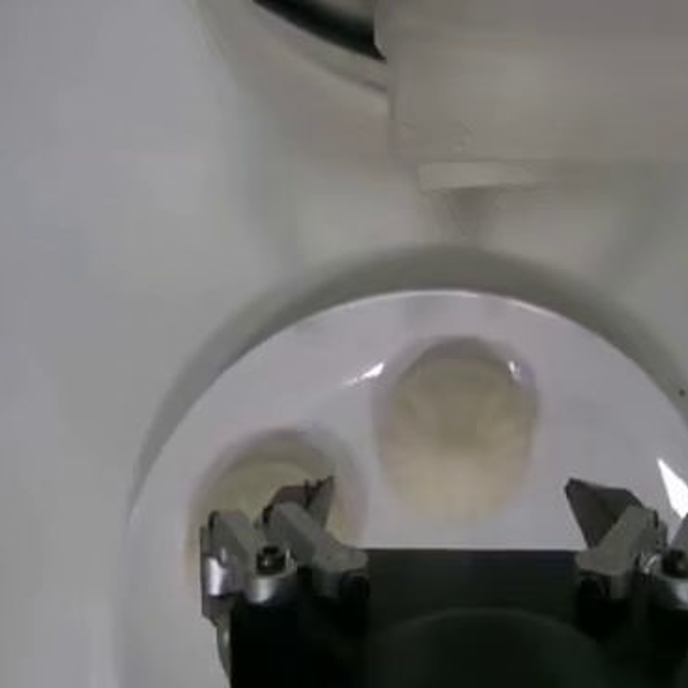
[INFO] depth reading for the bun at (458, 421) (inches): 13
[INFO] true width of the bun at (458, 421) (inches): 3
